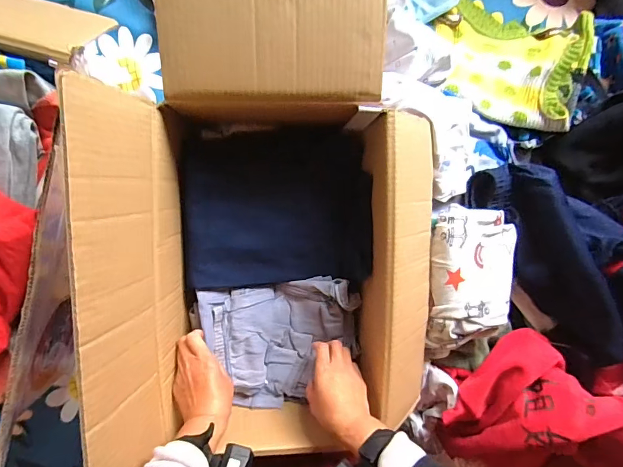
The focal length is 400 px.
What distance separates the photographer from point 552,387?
1.974ft

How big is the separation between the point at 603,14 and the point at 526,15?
14.5cm

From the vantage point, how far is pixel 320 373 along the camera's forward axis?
1.770 feet

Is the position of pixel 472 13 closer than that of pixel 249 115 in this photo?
No

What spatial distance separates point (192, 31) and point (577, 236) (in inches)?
23.56

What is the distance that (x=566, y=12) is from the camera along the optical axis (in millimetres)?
750

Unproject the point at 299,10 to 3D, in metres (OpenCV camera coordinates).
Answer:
(-0.014, -0.252, 0.449)

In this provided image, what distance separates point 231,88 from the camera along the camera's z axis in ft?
1.547

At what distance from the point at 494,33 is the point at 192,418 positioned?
2.603 feet

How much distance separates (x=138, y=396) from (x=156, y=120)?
32.2 centimetres

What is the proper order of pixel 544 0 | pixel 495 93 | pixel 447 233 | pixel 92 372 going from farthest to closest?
pixel 544 0, pixel 495 93, pixel 447 233, pixel 92 372

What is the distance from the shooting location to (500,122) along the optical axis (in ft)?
2.184

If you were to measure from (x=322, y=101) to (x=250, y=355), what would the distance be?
38.8cm

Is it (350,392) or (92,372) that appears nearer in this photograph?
(92,372)

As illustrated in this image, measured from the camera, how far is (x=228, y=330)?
604 mm

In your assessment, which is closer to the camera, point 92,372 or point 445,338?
point 92,372

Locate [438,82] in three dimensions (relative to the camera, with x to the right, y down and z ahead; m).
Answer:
(0.216, -0.256, 0.676)

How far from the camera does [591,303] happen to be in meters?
0.601

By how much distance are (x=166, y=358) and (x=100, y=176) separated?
265 millimetres

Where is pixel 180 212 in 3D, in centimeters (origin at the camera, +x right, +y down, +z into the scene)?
(-18.9, -3.0, 57.3)

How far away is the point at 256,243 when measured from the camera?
1.989 ft

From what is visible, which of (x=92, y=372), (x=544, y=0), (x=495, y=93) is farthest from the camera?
(x=544, y=0)

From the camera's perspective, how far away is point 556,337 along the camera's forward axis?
2.211 feet
